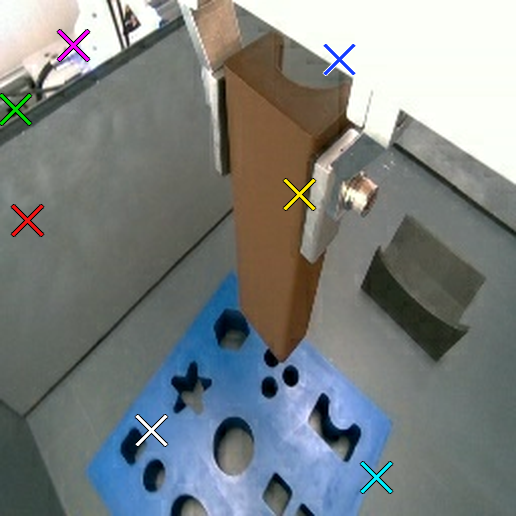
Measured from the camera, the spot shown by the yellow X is 12.5cm away.
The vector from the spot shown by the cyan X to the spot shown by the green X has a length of 94.8cm.
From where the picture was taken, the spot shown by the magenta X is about 62.6cm away.
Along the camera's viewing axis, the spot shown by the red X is 37.1cm out.
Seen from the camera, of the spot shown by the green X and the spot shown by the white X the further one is the spot shown by the green X.
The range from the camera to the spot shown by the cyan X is 35.6cm.
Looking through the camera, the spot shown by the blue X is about 8.4cm away.
